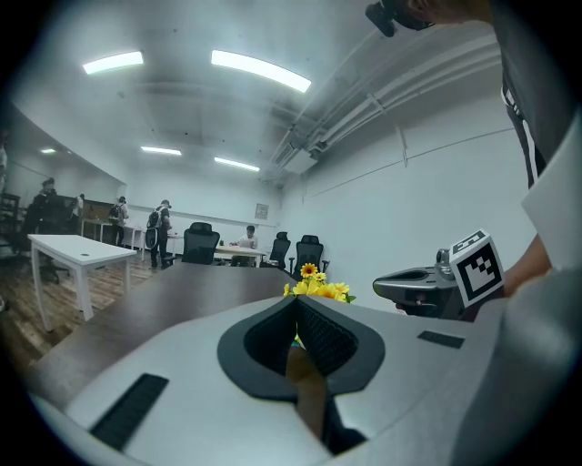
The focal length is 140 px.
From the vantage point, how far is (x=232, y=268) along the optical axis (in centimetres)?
108.0

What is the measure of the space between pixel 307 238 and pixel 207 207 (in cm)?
356.4

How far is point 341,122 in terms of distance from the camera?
5.570 ft

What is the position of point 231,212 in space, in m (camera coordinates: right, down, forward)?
(-2.059, -0.619, 4.475)

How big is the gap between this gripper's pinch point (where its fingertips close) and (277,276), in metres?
0.92

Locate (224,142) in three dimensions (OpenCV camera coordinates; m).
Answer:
(-1.798, -2.364, 3.090)

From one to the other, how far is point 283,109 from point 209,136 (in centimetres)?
210.4

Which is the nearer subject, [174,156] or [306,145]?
[306,145]

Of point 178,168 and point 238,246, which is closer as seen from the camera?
point 238,246

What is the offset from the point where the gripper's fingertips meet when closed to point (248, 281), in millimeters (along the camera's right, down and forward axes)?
(-268, 260, 679)

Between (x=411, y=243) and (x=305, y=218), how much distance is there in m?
2.47

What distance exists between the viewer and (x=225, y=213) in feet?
14.43

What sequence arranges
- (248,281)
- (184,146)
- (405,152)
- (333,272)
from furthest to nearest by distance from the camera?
(184,146) → (333,272) → (405,152) → (248,281)

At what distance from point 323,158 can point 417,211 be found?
98.92 inches

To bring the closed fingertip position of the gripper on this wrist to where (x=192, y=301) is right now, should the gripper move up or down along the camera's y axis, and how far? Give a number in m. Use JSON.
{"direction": "down", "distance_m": 0.223}

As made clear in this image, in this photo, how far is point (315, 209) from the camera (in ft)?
10.34

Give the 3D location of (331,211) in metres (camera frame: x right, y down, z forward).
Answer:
(0.802, -0.377, 2.656)

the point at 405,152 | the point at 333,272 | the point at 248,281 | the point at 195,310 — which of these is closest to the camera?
the point at 195,310

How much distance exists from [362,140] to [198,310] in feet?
10.02

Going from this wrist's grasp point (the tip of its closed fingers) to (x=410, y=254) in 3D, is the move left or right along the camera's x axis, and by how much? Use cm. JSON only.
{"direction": "right", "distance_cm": 139.1}

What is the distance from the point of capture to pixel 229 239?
14.646 ft

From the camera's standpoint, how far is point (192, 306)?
39.5cm

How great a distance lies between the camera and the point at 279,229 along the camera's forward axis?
4.88m

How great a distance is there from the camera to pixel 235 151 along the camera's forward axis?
351.1cm

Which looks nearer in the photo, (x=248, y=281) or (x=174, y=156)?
(x=248, y=281)

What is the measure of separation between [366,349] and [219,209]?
4.96 m

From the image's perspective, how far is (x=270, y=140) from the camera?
9.906ft
